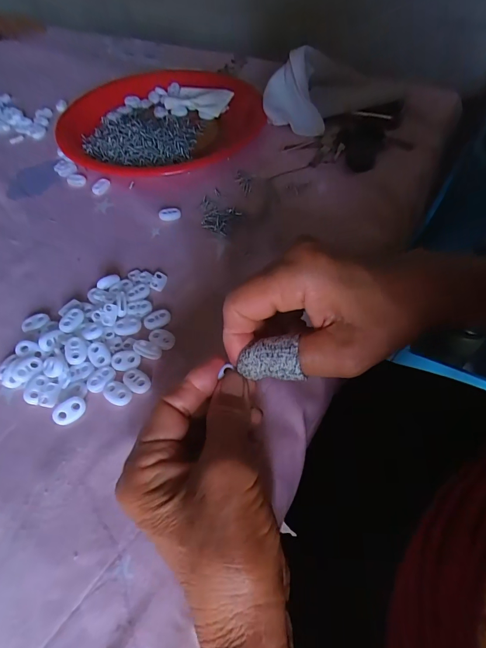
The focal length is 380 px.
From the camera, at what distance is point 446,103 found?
0.509 metres

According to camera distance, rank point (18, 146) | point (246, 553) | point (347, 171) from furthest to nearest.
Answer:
point (18, 146), point (347, 171), point (246, 553)

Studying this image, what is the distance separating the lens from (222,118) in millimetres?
497

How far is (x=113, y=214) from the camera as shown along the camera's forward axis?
0.401 meters

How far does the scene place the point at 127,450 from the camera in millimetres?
252

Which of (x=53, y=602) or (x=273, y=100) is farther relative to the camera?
(x=273, y=100)

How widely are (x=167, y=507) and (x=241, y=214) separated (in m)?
0.295

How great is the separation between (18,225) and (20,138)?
180 mm

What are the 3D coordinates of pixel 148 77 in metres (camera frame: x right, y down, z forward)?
(-0.131, -0.342, 0.524)

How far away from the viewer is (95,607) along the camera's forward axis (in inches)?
8.01

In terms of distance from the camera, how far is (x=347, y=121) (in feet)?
1.537

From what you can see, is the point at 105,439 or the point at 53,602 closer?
the point at 53,602

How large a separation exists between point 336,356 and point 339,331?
0.044ft

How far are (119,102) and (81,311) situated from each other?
0.370m

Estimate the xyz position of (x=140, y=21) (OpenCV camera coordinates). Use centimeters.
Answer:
(-23.7, -70.0, 87.4)

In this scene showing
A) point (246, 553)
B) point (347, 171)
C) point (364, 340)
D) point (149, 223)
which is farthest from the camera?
point (347, 171)

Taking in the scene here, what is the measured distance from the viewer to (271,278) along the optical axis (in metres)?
0.195

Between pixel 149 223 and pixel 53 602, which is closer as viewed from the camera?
pixel 53 602

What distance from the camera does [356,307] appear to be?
7.53 inches

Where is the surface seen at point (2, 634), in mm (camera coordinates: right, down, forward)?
(-126, 162, 198)

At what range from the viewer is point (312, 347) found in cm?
19.9

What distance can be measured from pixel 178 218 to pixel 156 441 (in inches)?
10.23

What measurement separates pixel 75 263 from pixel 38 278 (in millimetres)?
35
